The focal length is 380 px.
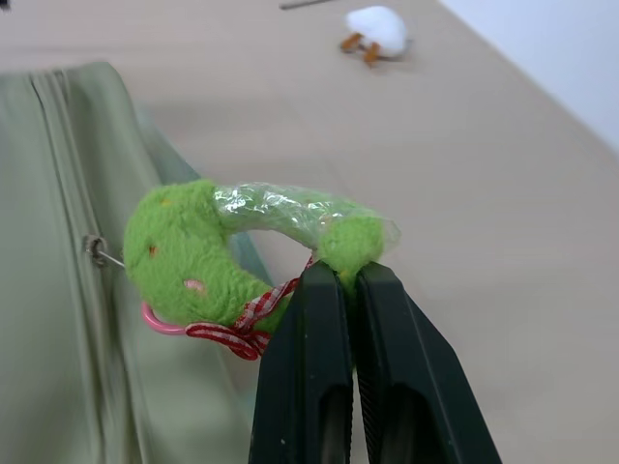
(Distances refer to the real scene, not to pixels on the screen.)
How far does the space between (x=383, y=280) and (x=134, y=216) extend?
80 millimetres

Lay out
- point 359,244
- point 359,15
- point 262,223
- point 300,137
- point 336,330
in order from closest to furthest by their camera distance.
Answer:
point 336,330, point 359,244, point 262,223, point 300,137, point 359,15

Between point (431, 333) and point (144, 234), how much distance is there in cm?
8.3

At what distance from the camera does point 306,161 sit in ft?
1.210

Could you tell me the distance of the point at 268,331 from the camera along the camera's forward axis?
0.329 ft

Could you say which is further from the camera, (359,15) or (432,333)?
(359,15)

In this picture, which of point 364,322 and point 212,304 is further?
point 212,304

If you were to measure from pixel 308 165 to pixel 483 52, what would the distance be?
15.09 inches

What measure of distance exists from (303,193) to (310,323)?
5.6cm

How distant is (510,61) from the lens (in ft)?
1.832

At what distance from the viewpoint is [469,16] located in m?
0.592

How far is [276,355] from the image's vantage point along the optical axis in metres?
0.067

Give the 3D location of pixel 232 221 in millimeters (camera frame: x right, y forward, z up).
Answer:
(-22, 118, 3)

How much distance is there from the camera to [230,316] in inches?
3.97

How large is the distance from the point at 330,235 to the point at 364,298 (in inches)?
0.82

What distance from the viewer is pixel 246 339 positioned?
10.0 cm

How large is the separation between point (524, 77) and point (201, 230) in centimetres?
58.9

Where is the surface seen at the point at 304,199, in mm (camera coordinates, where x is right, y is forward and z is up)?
(0, 113, 9)

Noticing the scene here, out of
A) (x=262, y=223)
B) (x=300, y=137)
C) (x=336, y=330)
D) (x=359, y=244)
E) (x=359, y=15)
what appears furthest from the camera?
(x=359, y=15)

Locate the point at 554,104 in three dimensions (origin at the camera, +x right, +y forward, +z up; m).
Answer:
(0.338, 0.510, 0.171)

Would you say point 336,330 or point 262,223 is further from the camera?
point 262,223

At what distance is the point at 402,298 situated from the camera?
75 millimetres

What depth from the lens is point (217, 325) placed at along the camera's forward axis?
0.331ft
